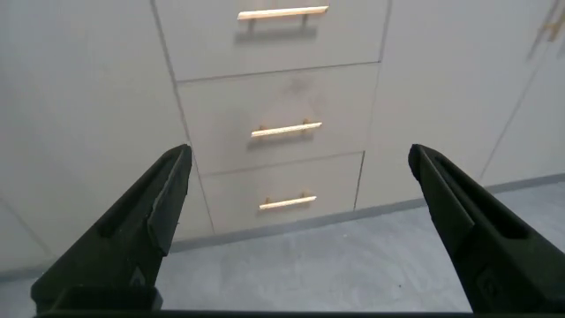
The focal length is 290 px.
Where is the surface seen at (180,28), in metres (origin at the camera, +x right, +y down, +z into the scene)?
(-0.173, -0.219, 0.491)

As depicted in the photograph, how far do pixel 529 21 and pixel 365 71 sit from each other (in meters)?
0.390

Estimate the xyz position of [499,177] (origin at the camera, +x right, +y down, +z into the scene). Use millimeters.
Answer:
(783, 76, 1033)

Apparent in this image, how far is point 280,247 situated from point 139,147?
18.42 inches

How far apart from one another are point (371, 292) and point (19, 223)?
2.799 feet

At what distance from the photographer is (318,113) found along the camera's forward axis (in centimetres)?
66.5

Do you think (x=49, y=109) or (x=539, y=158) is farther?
(x=539, y=158)

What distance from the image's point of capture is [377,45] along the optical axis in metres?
0.598

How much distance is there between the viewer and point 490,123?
2.737 ft

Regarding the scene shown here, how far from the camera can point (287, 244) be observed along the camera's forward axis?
2.762ft

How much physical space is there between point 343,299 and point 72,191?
26.86 inches

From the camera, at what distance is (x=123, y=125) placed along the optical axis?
0.575 m

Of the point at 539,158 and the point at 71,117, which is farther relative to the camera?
the point at 539,158

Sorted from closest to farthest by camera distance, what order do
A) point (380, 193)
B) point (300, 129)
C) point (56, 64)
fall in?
point (56, 64) < point (300, 129) < point (380, 193)

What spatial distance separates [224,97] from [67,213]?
477mm

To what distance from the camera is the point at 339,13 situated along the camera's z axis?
54.0 centimetres

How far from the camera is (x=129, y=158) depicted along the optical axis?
62.4 centimetres

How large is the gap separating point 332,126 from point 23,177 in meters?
0.677

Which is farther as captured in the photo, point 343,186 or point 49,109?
point 343,186

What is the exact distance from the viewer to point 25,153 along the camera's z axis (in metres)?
0.564

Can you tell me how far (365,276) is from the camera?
75.3cm

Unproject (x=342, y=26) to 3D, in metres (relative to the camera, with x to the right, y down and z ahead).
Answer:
(0.116, -0.251, 0.557)

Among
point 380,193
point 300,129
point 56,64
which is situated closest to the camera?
point 56,64
